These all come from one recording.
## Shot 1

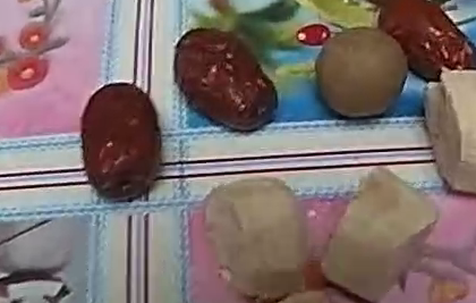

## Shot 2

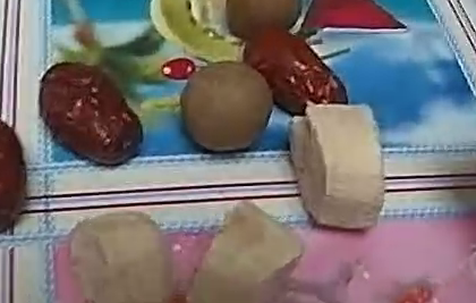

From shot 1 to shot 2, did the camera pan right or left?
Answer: right
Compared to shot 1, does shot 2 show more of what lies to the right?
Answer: yes
